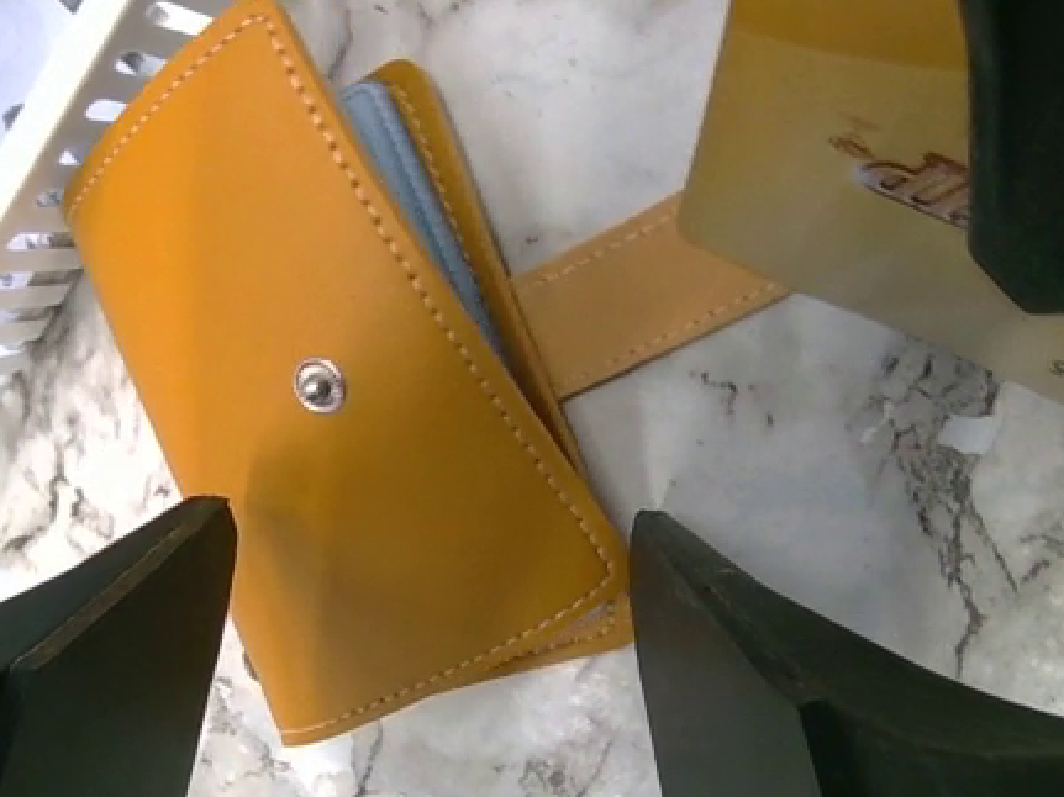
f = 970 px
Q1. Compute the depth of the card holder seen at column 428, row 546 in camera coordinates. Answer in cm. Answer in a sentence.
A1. The z-distance from the camera to the card holder seen at column 428, row 546 is 14.9 cm.

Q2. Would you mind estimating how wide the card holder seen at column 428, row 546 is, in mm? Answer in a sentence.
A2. The estimated width of the card holder seen at column 428, row 546 is 63 mm.

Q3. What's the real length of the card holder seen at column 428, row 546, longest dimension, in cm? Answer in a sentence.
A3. The real-world length of the card holder seen at column 428, row 546 comes to approximately 10.6 cm.

